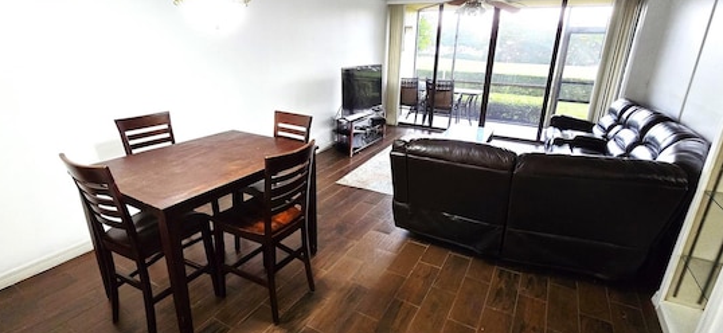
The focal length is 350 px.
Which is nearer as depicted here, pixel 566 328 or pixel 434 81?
pixel 566 328

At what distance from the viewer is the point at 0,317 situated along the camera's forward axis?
191cm

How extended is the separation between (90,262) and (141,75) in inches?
54.6

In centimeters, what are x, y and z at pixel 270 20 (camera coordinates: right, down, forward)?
(-98, -158, 377)

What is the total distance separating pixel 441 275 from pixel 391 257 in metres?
0.38

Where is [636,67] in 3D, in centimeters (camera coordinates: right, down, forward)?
(353, -127, 453)

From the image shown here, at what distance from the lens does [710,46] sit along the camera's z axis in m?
2.89

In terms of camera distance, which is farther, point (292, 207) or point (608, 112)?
point (608, 112)

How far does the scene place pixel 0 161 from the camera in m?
2.03

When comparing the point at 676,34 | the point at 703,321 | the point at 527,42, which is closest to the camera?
the point at 703,321

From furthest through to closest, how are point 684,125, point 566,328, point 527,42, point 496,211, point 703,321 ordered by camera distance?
1. point 527,42
2. point 684,125
3. point 496,211
4. point 566,328
5. point 703,321

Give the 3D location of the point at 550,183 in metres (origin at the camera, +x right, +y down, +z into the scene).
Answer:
(1.13, 0.10, 2.11)

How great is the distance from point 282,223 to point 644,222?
2.10 m

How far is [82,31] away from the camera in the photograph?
7.35 feet

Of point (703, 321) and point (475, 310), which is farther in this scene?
point (475, 310)

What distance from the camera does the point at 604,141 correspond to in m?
3.69

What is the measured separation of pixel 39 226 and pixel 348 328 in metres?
2.12

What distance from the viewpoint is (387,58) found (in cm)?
650

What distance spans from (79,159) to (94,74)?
0.59 m

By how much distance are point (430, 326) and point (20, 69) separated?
2786 millimetres

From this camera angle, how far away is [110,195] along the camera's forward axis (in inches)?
58.3

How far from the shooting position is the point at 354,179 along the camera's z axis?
4.06m

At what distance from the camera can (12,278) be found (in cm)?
216
